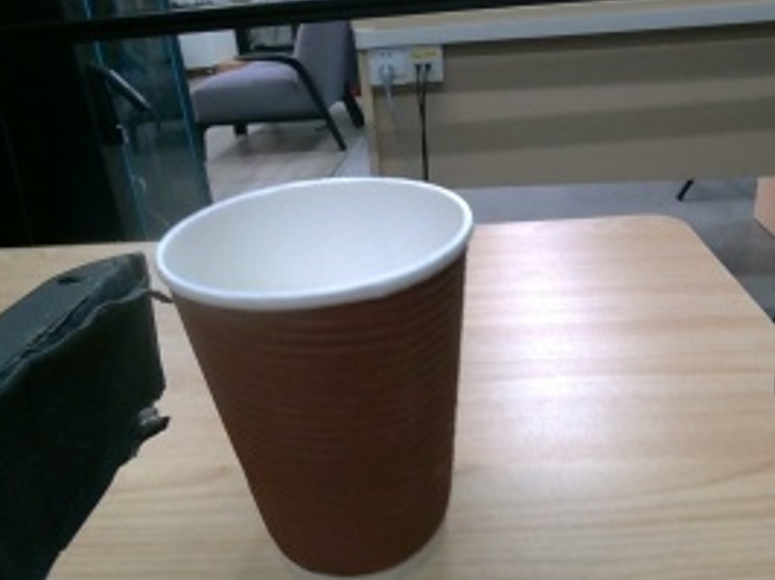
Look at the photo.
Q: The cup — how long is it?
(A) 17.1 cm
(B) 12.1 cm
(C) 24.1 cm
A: (B) 12.1 cm
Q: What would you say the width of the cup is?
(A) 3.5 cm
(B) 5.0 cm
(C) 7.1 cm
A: (C) 7.1 cm
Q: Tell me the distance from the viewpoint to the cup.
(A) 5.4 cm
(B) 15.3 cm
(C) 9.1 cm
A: (B) 15.3 cm
